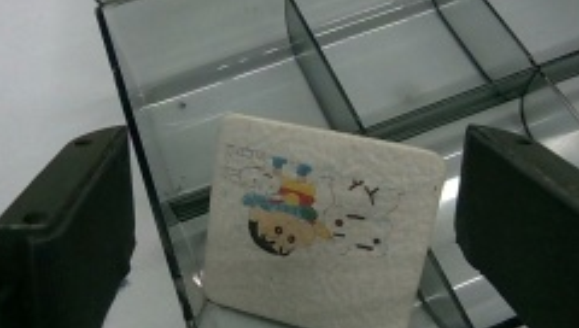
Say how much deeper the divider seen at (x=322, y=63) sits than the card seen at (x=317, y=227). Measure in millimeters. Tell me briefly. Around 27 mm, I think.
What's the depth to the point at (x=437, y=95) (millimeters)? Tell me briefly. Maybe 193 mm.
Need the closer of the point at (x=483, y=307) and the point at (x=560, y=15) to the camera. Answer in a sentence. The nearer one is the point at (x=483, y=307).
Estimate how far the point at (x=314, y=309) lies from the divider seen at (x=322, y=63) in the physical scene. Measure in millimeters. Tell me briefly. 77 mm or so.
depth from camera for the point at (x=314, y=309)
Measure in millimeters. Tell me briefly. Maybe 153 mm.
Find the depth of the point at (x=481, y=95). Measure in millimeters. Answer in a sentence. Its depth is about 171 mm.
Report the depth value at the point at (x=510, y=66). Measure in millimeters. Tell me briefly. Looks like 178 mm.
